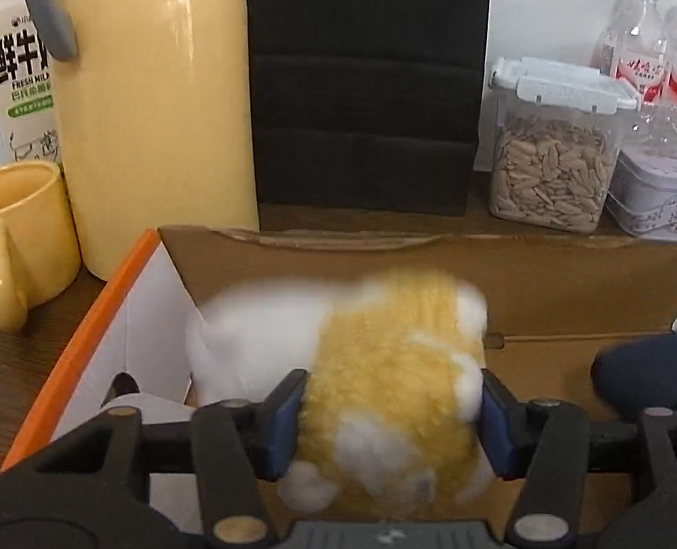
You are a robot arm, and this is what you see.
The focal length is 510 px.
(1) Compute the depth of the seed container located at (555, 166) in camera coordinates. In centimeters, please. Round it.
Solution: I'd say 37 centimeters.
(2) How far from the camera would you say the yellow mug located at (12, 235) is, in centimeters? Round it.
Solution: The yellow mug located at (12, 235) sits about 27 centimeters away.
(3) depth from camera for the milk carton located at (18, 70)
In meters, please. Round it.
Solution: 0.34 meters or so.
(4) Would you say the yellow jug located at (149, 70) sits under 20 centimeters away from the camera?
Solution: no
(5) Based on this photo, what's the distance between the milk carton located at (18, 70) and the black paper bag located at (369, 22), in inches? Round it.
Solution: 11 inches
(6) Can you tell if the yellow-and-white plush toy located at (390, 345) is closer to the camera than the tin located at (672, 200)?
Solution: yes
